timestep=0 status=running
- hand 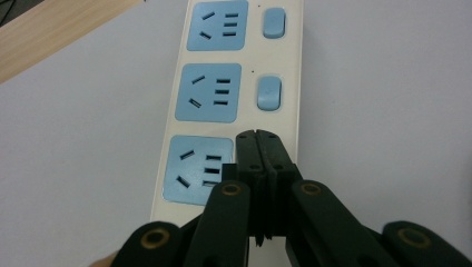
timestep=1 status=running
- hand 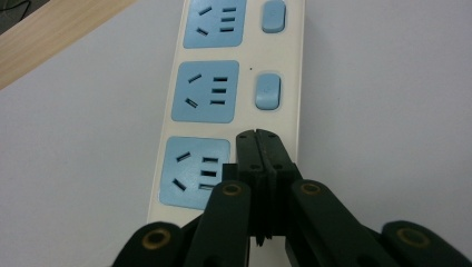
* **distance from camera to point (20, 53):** 249 mm.
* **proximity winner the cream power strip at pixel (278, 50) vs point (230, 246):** Point (230, 246).
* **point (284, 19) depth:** 123 mm.
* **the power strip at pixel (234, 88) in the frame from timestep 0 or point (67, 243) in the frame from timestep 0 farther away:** Point (67, 243) in the frame from timestep 0.
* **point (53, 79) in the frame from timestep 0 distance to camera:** 194 mm.
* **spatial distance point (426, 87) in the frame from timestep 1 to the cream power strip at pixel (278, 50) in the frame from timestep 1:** 83 mm.
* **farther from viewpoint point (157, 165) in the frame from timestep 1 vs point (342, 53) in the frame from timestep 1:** Point (342, 53) in the frame from timestep 1.
